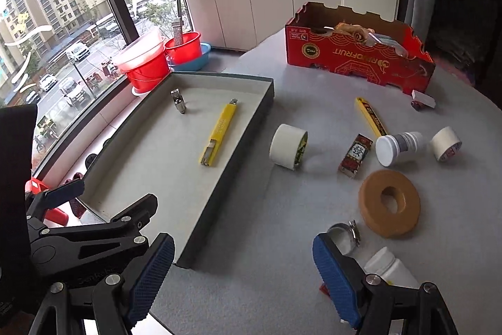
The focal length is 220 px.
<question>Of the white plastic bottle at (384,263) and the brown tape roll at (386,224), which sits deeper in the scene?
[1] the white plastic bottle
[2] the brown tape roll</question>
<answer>2</answer>
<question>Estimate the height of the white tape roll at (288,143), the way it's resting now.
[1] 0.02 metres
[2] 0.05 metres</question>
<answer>2</answer>
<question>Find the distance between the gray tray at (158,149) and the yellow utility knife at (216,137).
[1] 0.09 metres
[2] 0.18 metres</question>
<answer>1</answer>
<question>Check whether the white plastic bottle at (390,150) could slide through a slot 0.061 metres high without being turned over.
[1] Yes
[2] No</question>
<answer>1</answer>
